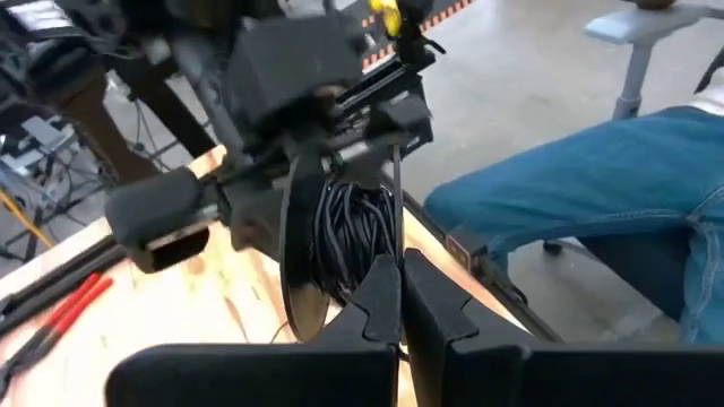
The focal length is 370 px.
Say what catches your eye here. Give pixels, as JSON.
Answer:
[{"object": "cord", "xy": [360, 235]}]

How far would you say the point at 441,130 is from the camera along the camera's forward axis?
5.812 ft

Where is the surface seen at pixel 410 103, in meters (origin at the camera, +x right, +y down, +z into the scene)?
(0.027, -0.063, 0.221)

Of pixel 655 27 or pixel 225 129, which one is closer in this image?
pixel 225 129

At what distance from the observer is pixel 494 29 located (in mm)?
2184

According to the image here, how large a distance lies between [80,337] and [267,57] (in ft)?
2.296

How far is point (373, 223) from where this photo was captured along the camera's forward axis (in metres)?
0.127

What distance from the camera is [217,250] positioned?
0.642m

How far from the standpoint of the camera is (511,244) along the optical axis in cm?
61.6

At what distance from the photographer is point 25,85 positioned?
14.03 inches

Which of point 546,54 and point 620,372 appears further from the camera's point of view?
point 546,54

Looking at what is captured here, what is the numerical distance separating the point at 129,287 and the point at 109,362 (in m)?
0.135

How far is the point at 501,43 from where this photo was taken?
6.816 ft

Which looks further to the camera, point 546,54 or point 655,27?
point 546,54

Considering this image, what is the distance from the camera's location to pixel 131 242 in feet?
0.491

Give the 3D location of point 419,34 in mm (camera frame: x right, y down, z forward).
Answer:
(111, -355, 750)

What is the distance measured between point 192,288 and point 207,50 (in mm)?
502

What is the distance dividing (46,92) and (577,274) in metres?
1.273
